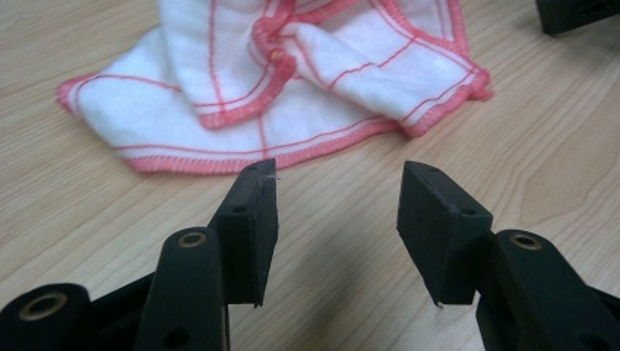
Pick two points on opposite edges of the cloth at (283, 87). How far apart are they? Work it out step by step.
Physical span ≈ 21.3 cm
Edge pixels: (59, 87), (484, 87)
Apparent span = 484 - 59 = 425 px
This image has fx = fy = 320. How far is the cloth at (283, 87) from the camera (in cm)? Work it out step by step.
Distance = focal length · physical span / apparent span = 320 · 21.3 / 425 = 16.0 cm
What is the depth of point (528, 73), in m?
0.184
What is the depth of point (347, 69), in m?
0.150
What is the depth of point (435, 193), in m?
0.079
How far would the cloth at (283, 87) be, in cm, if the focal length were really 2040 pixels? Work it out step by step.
Distance = focal length · physical span / apparent span = 2040 · 21.3 / 425 = 102.2 cm
